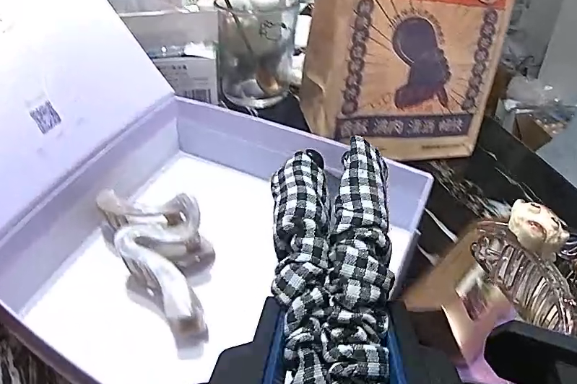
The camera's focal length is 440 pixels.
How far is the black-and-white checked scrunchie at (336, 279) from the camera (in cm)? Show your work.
True span: about 3.1 cm
Edge pixels: (272, 295), (392, 289)
Span in pixels = sqrt((392 - 272)^2 + (295 - 289)^2) = 120 px
Depth = focal length * true span / span in pixels = 440 * 3.1 / 120 = 11.4 cm
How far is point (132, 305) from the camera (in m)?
0.261
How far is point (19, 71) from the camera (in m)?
0.246
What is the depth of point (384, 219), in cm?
12.9
